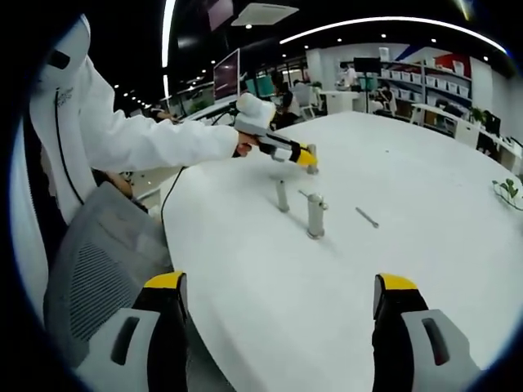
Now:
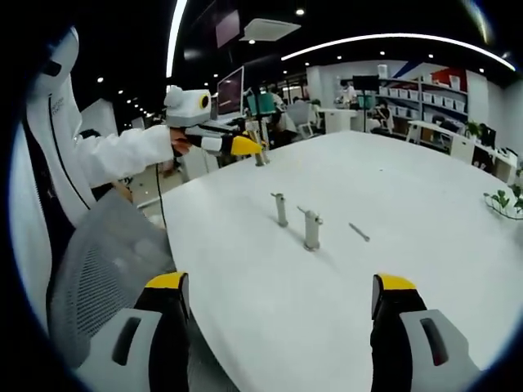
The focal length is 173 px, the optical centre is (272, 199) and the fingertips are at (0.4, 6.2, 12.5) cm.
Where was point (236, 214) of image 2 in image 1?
[235, 200]
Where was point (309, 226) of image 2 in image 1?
[312, 212]
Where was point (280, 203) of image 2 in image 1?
[280, 187]
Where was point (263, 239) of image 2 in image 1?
[263, 227]
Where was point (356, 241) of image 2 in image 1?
[363, 227]
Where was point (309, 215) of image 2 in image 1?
[312, 199]
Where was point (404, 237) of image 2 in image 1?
[414, 223]
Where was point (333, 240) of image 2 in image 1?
[339, 226]
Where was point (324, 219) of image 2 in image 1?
[329, 204]
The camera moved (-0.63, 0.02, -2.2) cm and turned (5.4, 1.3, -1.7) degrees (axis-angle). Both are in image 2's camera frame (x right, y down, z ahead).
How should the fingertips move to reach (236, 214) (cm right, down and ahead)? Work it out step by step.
Same point in image 1: (235, 200)
Lens distortion: small
Corrected for the turn = (235, 200) rotated by (-5.4, -1.3, 1.7) degrees = (230, 215)
Shift in x = 230 - 236 = -6 px, too small to triangulate
Depth ≈ 36.8 cm
Right of the camera = (x - centre x) · depth / focal length = (236 - 272) · 36.8 / 173 = -7.7 cm
Down from the camera = (y - centre y) · depth / focal length = (214 - 199) · 36.8 / 173 = 3.2 cm
From the fingertips = (right, down, depth) - fingertips = (-7.7, 3.2, 36.8) - (0.4, 6.2, 12.5) = (-8.1, -3.0, 24.3) cm
Between the fingers? no
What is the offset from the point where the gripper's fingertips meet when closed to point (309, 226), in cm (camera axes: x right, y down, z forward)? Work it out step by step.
Same point in image 1: (312, 212)
Lens distortion: small
Corrected for the turn = (312, 212) rotated by (-5.4, -1.3, 1.7) degrees = (308, 230)
Shift in y = 230 - 226 = 4 px, too small to triangulate
Depth ≈ 23.5 cm
Right of the camera ≈ 5.2 cm
Down from the camera ≈ 3.7 cm
From the fingertips = (right, down, depth) - fingertips = (5.2, 3.7, 23.5) - (0.4, 6.2, 12.5) = (4.8, -2.5, 11.0) cm
Between the fingers? no
